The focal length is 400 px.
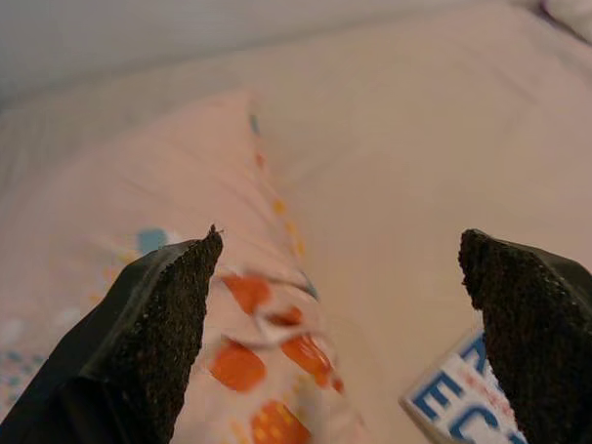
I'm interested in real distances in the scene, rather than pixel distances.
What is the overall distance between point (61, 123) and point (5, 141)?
0.109m

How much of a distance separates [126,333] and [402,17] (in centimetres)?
93.6

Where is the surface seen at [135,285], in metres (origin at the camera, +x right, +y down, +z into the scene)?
(-0.031, 0.012, 0.075)

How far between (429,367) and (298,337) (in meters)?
0.164

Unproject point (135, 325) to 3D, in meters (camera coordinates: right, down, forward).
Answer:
(-0.026, 0.017, 0.065)

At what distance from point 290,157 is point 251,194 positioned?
0.224 metres

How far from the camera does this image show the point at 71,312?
0.249 m

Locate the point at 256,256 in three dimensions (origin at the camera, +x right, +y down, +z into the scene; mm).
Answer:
(-29, 25, 285)

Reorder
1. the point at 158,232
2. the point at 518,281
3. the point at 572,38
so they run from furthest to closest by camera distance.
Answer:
the point at 572,38
the point at 158,232
the point at 518,281

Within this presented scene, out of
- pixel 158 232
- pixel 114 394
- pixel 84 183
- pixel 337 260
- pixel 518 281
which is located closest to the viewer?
pixel 114 394

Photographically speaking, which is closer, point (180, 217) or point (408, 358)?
point (180, 217)

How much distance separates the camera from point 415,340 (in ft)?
1.220

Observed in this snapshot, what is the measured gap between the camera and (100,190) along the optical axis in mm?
333

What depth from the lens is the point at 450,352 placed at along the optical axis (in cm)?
35.8

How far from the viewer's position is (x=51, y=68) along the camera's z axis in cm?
82.5

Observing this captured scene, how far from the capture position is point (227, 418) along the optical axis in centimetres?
20.6

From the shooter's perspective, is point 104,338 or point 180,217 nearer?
point 104,338

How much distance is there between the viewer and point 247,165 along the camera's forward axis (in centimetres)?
38.9

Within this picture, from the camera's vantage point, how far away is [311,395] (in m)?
0.229

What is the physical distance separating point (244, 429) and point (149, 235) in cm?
14.7

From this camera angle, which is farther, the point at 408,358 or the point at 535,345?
the point at 408,358

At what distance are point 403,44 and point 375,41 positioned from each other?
0.057m

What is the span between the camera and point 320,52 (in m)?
0.785
